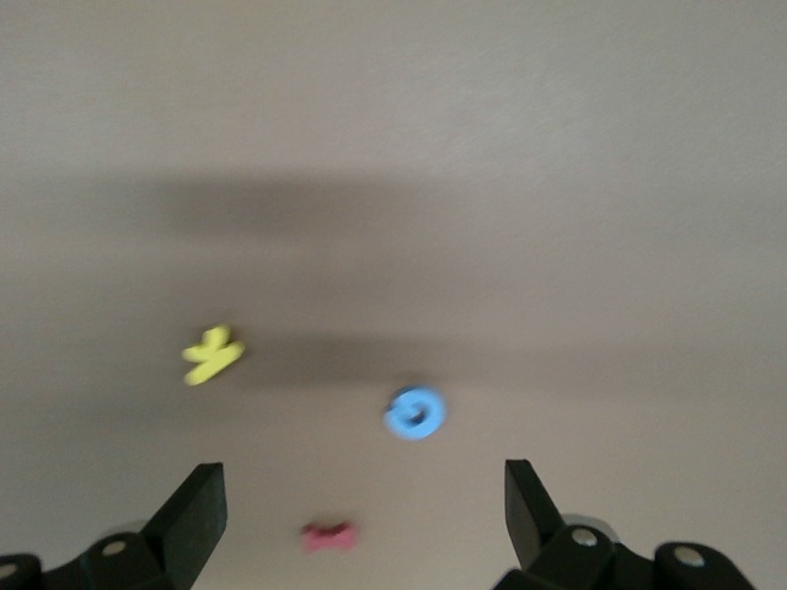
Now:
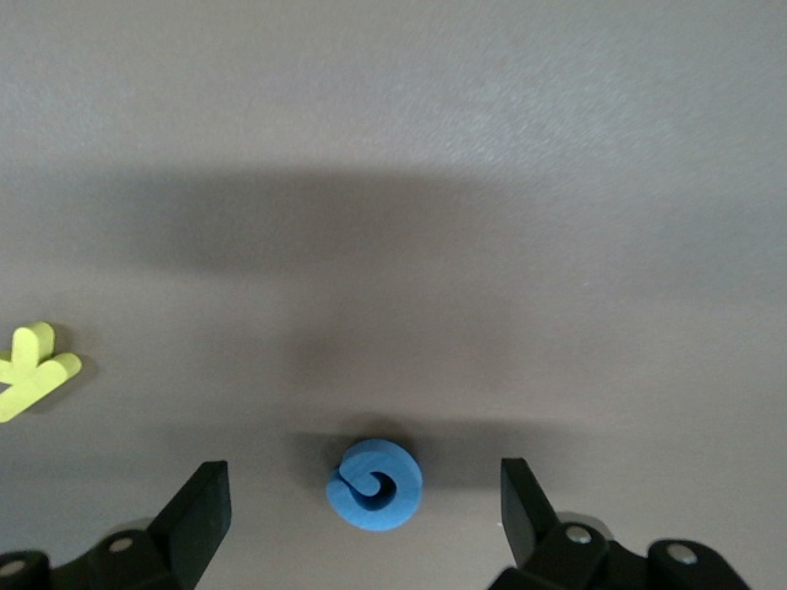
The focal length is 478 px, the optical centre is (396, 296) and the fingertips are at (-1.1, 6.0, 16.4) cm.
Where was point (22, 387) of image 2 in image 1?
[211, 363]
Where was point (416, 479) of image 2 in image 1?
[441, 407]
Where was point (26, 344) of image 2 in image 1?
[213, 338]
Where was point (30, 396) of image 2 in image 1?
[215, 368]
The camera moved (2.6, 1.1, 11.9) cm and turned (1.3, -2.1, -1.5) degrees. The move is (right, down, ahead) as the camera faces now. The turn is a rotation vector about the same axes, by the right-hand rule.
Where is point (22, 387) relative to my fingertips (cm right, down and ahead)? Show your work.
In image 1: (211, 363)
Lens distortion: small
Corrected for the turn = (211, 363) rotated by (-1.3, 2.1, 1.5) degrees = (228, 369)
Shift in x = 228 − 22 = 206 px
Pixels from centre = 228 − 396 = -168 px
Depth = (focal length × move right − pixels from centre × move ahead) / shift = (478 × 2.6 − (-168) × 11.9) / 206 = (1242.8 − (-1999.2)) / 206 = 3242 / 206 = 15.7 cm
Right of the camera = (x − centre x) × depth / focal length = (22 − 396) × 15.7 / 478 = -12.3 cm
Down from the camera = (y − centre y) × depth / focal length = (387 − 296) × 15.7 / 478 = 3.0 cm
From the fingertips = (right, down, depth) − fingertips = (-12.3, 3.0, 15.7) − (-1.1, 6.0, 16.4) = (-11.2, -3.0, -0.7) cm
Between the fingers? no
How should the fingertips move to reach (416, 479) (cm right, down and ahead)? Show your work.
In image 1: (441, 407)
Lens distortion: small
Corrected for the turn = (441, 407) rotated by (-1.3, 2.1, 1.5) degrees = (456, 420)
Shift in y = 420 − 479 = -59 px
Pixels from centre = 420 − 296 = 124 px
Depth = (focal length × move down − pixels from centre × move ahead) / shift = (478 × 1.1 − 124 × 11.9) / (-59) = (525.8 − 1475.6) / (-59) = -949.8 / (-59) = 16.1 cm
Right of the camera = (x − centre x) × depth / focal length = (416 − 396) × 16.1 / 478 = 0.7 cm
Down from the camera = (y − centre y) × depth / focal length = (479 − 296) × 16.1 / 478 = 6.2 cm
From the fingertips = (right, down, depth) − fingertips = (0.7, 6.2, 16.1) − (-1.1, 6.0, 16.4) = (1.8, 0.2, -0.3) cm
Between the fingers? yes
